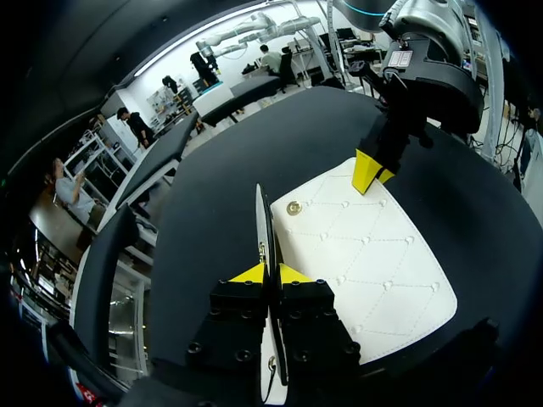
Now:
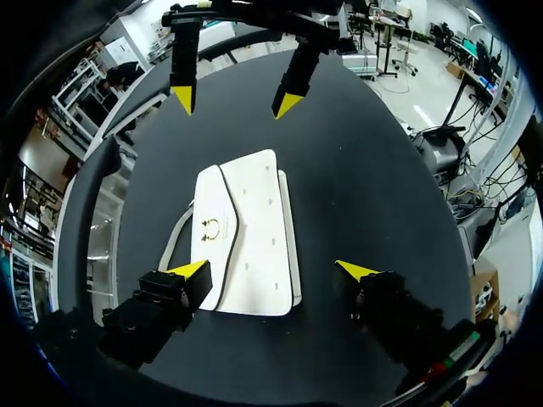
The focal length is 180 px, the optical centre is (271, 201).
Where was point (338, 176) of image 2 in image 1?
[407, 178]
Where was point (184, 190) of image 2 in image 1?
[237, 239]
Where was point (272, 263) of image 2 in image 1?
[414, 267]
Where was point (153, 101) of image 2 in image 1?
[165, 169]
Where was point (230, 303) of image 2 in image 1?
[376, 346]
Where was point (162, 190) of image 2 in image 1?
[204, 246]
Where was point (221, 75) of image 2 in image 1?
[237, 128]
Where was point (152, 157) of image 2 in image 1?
[181, 214]
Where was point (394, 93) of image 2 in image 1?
hidden
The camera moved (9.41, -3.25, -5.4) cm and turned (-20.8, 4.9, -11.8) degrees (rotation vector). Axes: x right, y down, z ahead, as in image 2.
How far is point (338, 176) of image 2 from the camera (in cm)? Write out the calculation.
In image 1: (407, 178)
Lens distortion: too large to triangulate
Depth ≈ 26.6 cm
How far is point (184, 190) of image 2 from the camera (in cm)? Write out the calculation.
In image 1: (237, 239)
Lens distortion: too large to triangulate
Depth ≈ 33.1 cm
